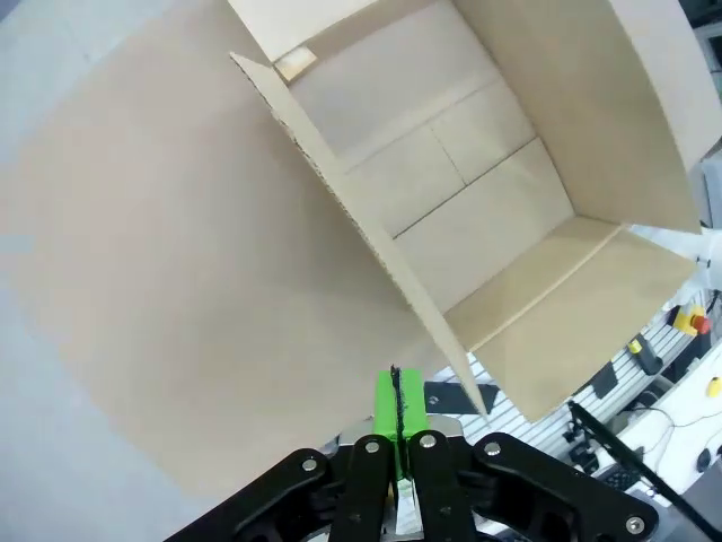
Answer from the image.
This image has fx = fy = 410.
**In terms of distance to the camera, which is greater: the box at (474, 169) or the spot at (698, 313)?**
the spot at (698, 313)

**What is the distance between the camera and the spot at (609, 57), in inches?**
10.9 inches

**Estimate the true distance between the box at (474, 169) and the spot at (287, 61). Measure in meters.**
0.266 meters

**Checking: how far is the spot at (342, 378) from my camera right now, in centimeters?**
52.8 centimeters

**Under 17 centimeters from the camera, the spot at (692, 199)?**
no

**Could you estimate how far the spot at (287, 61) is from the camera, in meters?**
0.328 meters

